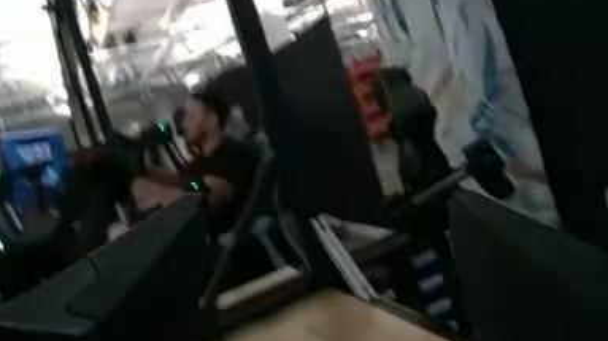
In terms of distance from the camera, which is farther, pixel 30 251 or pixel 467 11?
pixel 467 11

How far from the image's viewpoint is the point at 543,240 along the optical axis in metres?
0.082

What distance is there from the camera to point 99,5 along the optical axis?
164.87 inches

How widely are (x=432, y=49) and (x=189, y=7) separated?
2699 millimetres

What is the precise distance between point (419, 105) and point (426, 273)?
0.292m

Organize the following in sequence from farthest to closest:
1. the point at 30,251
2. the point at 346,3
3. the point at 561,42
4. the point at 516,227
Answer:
the point at 346,3 > the point at 561,42 > the point at 30,251 > the point at 516,227

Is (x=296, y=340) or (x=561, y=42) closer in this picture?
(x=296, y=340)

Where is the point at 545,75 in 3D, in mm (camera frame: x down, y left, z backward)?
(-417, -1050, -2252)

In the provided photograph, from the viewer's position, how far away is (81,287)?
0.066 metres

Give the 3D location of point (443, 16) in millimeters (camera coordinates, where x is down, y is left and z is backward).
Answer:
(-706, -638, -2331)

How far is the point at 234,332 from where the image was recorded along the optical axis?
2.583 feet

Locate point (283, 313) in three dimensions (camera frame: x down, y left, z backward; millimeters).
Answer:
(219, 33, -811)

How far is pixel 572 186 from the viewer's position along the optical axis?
2351 millimetres

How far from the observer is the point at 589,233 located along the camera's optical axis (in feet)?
7.806

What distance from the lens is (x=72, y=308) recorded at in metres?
0.061

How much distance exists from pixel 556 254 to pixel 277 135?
725mm

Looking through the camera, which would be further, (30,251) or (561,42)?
(561,42)

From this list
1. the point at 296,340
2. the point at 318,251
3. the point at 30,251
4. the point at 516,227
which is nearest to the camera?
the point at 516,227

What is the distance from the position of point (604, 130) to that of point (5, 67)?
440.6 cm

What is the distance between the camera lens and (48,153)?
2.857m

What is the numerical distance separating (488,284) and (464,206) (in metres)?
0.015

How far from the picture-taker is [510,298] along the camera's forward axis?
3.30 inches

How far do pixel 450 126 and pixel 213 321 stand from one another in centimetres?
183.0
